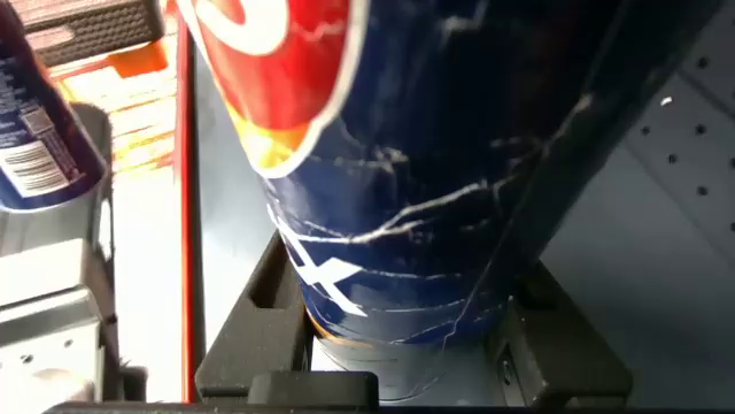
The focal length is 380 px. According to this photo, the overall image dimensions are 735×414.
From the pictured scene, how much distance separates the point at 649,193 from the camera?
0.234 metres

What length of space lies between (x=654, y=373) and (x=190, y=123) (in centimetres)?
32.9

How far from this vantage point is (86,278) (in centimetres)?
34.9

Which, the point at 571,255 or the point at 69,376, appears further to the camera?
the point at 69,376

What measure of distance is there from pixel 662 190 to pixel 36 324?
0.504m

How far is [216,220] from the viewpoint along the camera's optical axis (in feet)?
0.803

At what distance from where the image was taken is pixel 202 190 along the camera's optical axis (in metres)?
0.258

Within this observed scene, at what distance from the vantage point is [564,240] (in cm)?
22.0

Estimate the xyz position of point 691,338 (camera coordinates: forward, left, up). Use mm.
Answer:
(183, -159, -65)

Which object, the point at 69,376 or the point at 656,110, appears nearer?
the point at 656,110

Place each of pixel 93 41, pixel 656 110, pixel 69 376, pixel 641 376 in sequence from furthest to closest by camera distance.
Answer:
pixel 93 41, pixel 69 376, pixel 656 110, pixel 641 376

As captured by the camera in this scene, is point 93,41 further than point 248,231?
Yes

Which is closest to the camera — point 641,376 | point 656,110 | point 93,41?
point 641,376

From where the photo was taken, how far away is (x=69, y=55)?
0.552 metres

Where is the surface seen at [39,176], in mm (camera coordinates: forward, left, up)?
(190, 165, 15)

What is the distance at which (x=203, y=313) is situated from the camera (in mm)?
213

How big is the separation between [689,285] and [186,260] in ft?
0.926

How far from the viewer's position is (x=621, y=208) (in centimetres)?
22.9

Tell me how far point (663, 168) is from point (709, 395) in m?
0.128

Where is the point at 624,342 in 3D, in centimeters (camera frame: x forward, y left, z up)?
(18.6, -12.8, -6.8)

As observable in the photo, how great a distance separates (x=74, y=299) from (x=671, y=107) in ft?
1.580

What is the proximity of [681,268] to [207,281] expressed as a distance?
0.267 meters

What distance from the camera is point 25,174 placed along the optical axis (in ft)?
0.611
